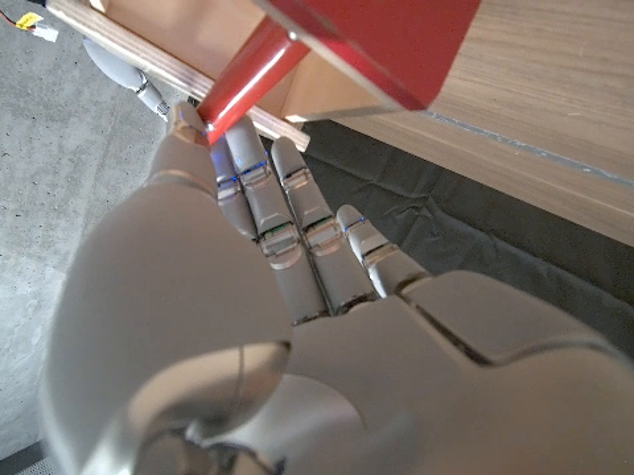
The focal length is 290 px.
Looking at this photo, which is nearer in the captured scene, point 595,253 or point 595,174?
point 595,174

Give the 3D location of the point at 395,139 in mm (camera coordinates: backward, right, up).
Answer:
(-587, 140, 169)

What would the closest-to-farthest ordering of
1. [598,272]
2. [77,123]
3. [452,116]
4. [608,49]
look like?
[608,49] → [452,116] → [598,272] → [77,123]

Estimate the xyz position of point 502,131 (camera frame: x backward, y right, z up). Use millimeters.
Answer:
(-342, 186, 100)

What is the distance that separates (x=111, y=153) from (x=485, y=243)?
3.360 feet

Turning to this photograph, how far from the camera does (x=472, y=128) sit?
37.3 centimetres

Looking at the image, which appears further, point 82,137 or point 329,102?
point 82,137

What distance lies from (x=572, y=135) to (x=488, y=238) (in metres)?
0.332

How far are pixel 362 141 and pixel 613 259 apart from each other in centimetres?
44.7

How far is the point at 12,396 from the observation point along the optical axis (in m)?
0.907

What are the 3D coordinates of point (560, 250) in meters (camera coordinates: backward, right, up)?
(-0.556, 0.391, -0.020)

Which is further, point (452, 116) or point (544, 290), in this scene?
point (544, 290)

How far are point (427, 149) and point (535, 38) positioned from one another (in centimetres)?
36.5

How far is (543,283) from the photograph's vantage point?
1.847 ft

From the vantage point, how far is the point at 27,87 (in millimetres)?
615

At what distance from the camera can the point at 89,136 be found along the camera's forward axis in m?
0.776

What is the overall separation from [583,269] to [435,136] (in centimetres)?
32.1

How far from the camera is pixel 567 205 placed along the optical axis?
48.4cm

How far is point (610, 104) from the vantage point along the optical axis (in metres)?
0.227

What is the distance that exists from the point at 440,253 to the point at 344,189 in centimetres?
23.6

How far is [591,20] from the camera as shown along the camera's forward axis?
0.170 metres

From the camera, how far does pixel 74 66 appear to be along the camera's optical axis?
0.683m

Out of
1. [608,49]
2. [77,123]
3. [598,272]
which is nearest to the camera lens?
[608,49]
